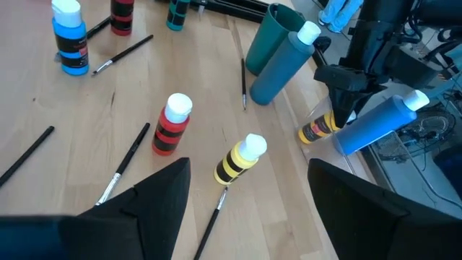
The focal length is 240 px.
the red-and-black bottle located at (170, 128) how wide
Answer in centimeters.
3.2 cm
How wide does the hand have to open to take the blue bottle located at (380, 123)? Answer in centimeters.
5.1 cm
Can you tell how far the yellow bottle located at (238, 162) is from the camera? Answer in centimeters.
28.1 cm
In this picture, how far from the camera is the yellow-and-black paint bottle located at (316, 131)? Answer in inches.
15.8 in
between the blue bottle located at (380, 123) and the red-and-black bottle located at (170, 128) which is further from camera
The blue bottle
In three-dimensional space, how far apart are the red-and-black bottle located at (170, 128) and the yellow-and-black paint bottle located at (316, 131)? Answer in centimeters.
25.4 cm
